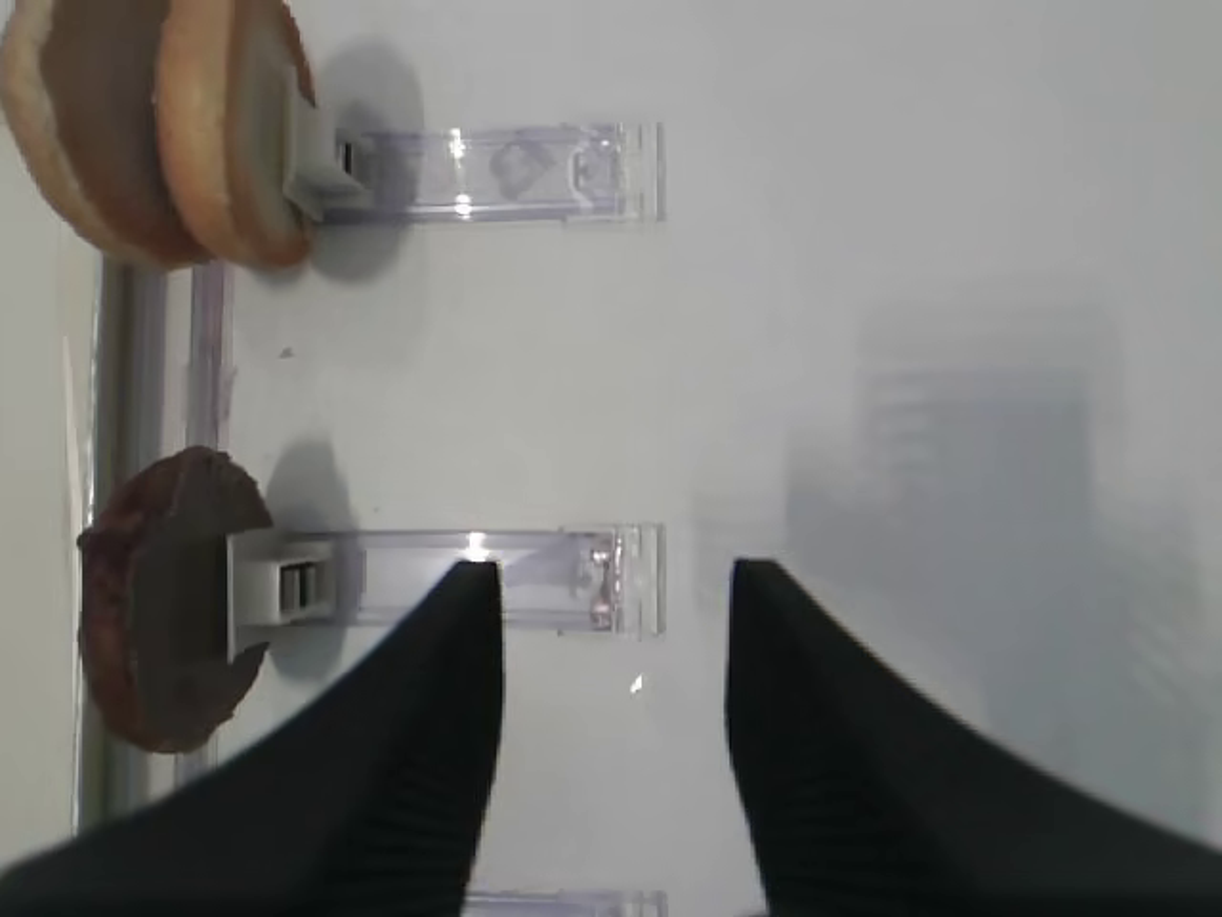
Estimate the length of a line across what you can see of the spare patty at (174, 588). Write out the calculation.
Actual span ≈ 8.7 cm
Endpoints: (174, 455), (174, 753)
Span in the image = 753 − 455 = 298 px
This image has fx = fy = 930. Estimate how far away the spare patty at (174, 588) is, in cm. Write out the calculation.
Depth = focal length × actual span ÷ span in the image = 930 × 8.7 ÷ 298 = 27.2 cm
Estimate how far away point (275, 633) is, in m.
0.34
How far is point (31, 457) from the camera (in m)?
0.36
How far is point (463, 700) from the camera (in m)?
0.10
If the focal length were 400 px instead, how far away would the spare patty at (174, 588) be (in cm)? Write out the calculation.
Depth = focal length × actual span ÷ span in the image = 400 × 8.7 ÷ 298 = 11.7 cm
